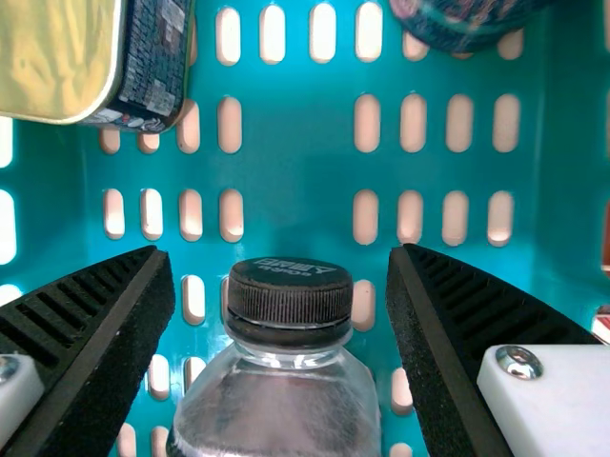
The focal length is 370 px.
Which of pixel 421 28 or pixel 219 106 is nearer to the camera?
pixel 421 28

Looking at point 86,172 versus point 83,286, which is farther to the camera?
point 86,172

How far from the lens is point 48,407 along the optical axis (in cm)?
6.3

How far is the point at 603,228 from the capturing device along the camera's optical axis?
0.117 m

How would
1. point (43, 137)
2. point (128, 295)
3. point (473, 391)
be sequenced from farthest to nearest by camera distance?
point (43, 137) → point (128, 295) → point (473, 391)

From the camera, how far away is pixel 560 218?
5.30 inches

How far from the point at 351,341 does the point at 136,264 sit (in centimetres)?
9.5

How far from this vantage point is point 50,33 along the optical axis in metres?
0.106

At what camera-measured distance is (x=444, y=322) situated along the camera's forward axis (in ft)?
0.276

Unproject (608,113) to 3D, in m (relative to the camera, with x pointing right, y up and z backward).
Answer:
(0.095, 0.034, -0.115)

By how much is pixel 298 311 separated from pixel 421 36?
0.351ft

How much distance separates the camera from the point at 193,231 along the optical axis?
6.29 inches

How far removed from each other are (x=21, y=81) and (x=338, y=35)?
0.109m

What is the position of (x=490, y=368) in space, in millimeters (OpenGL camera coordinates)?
(33, -26, -65)

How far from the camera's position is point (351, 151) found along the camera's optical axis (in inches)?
5.93

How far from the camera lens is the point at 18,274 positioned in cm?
13.7

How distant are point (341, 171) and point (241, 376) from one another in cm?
8.6

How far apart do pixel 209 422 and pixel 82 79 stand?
10.4 centimetres

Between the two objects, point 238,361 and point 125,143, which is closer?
point 238,361

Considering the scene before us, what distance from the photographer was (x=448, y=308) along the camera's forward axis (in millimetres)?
91

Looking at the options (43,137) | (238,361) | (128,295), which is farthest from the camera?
(43,137)

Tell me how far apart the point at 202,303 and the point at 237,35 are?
0.113m

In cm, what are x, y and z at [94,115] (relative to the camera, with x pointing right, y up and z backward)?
(-6.2, 3.2, -10.9)
